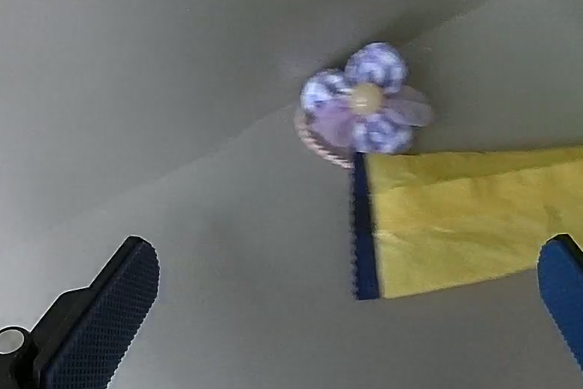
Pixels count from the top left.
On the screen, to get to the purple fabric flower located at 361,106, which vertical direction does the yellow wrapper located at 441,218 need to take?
up
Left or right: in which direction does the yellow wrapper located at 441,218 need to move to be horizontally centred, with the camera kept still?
left
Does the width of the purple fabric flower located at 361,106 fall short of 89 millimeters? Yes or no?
yes
